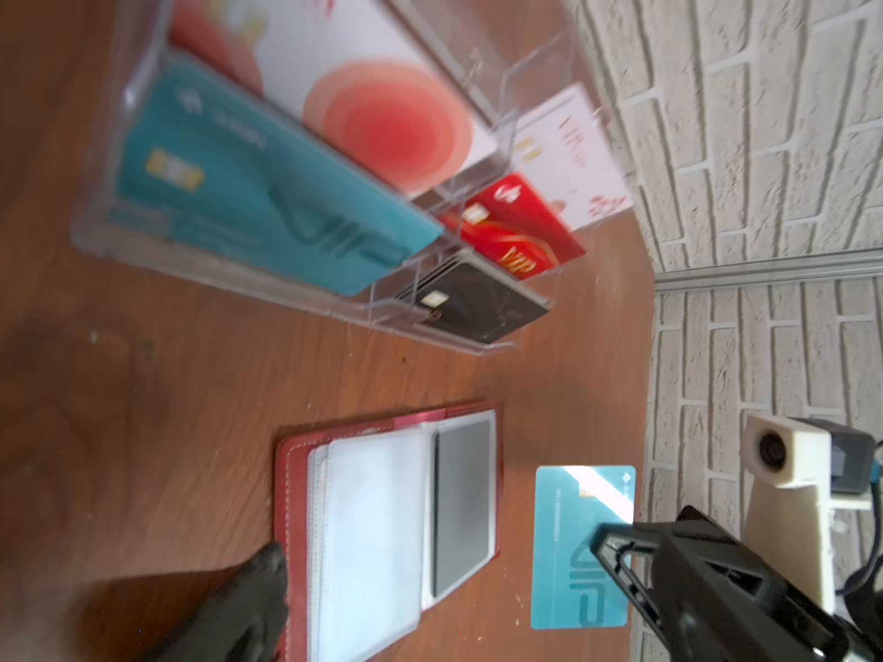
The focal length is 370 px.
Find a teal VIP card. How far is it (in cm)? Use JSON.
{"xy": [569, 545], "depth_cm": 20.1}
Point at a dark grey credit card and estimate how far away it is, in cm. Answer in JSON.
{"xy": [461, 503], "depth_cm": 22.2}
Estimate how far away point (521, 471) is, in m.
0.31
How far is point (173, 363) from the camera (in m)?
0.12
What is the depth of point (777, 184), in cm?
55.2
